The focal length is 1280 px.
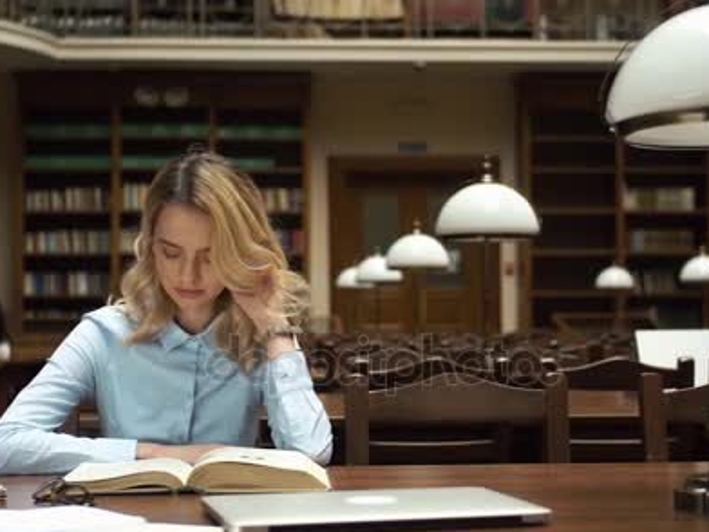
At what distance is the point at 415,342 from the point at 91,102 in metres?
6.46

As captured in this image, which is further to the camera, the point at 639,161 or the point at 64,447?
the point at 639,161

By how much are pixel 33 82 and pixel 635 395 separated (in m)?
8.65

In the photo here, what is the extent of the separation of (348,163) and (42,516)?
1092 centimetres

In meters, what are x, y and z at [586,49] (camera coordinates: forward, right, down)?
(10.80, 1.98, -1.84)

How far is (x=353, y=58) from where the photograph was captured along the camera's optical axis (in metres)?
10.8

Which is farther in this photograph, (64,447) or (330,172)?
(330,172)

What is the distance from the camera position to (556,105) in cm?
1167

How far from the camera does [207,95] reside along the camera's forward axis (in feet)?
37.9

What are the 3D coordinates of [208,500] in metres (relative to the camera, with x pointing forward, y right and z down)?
(1.55, -0.18, 0.28)

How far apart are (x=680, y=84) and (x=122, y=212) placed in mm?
10324

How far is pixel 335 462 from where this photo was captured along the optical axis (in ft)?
11.0

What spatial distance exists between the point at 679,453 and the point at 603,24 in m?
9.12

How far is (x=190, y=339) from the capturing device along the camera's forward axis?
88.8 inches

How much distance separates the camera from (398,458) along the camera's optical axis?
111 inches

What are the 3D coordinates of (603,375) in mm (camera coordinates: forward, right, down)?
(3618, 706, 311)

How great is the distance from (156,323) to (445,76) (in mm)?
9998

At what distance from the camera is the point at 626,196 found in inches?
465

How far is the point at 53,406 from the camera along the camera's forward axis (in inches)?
86.2

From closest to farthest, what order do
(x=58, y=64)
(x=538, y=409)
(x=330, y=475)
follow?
(x=330, y=475) → (x=538, y=409) → (x=58, y=64)

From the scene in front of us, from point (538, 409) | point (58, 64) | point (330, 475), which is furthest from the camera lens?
point (58, 64)

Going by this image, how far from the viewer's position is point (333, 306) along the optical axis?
12.2 m

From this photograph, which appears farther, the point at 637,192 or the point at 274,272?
the point at 637,192
